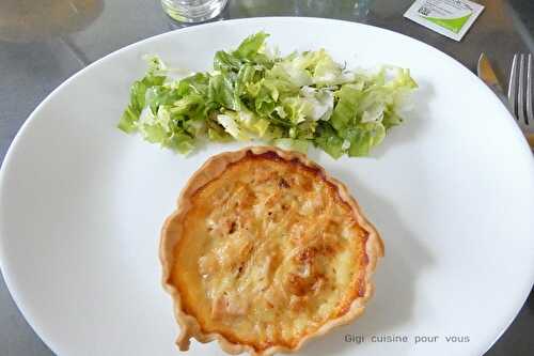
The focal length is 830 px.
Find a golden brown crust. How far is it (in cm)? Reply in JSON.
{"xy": [175, 236], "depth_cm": 41.3}
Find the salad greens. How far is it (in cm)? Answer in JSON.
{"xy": [268, 101], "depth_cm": 45.9}
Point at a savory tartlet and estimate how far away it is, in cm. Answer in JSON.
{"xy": [265, 253], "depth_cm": 40.7}
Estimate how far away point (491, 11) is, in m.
0.58
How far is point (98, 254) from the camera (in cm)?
43.1
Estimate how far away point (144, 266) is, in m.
0.43
